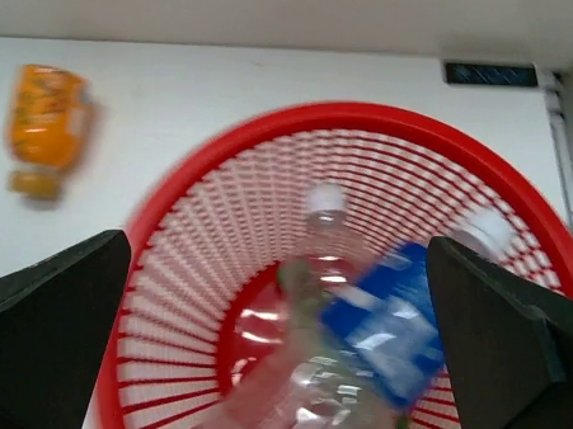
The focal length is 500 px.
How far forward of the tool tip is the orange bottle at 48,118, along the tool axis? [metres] 0.255 metres
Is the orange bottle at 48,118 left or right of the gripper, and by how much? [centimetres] left 22.2 centimetres
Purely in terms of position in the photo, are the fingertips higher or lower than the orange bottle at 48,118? lower
